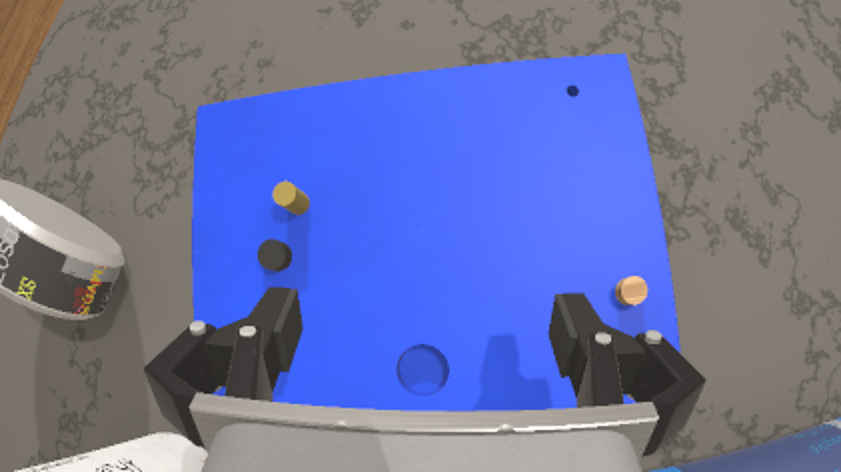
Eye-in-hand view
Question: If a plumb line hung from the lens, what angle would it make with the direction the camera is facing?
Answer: 11 degrees

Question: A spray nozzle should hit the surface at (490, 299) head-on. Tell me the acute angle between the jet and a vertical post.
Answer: 0 degrees

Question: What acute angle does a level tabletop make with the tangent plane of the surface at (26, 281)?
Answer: 46 degrees

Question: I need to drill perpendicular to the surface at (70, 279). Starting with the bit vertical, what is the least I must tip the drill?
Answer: 71 degrees

